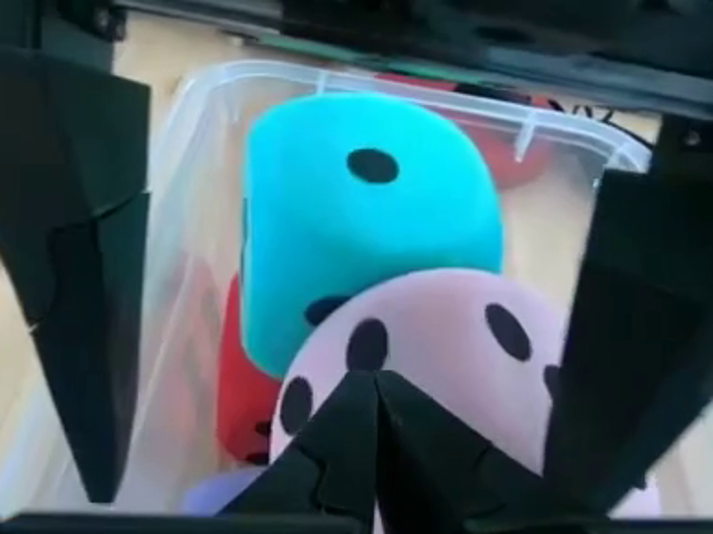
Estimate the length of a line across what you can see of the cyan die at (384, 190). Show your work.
True size ≈ 8.4 cm
Edges: (244, 259), (474, 146)
Size in the image = √((474 − 244)² + (259 − 146)²) = 256 px
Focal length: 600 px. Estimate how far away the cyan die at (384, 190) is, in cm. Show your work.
Depth = focal length × true size / size in the image = 600 × 8.4 / 256 = 19.7 cm
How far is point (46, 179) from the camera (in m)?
0.08
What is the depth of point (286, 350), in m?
0.20
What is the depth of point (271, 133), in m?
0.20
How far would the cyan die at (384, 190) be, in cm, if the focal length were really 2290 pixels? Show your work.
Depth = focal length × true size / size in the image = 2290 × 8.4 / 256 = 75.1 cm
